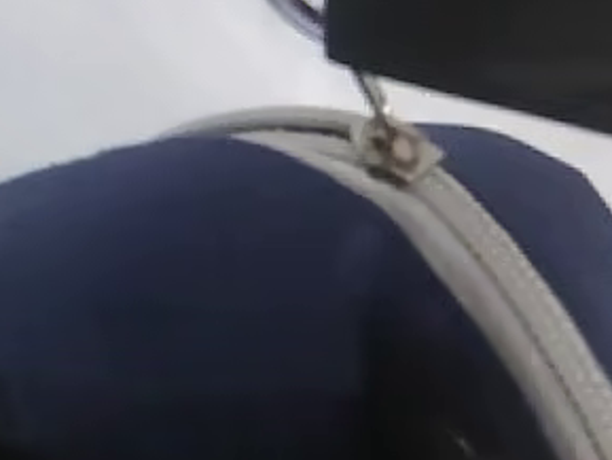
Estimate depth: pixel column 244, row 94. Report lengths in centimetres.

Roughly 32.8 centimetres.

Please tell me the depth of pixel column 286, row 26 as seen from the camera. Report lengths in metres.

About 0.339 metres from the camera.

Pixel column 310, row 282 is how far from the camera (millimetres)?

112 millimetres or so.

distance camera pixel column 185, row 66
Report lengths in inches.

Estimated at 12.5 inches.

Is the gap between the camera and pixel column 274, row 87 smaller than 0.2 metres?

No

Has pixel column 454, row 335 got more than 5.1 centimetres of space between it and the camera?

Yes

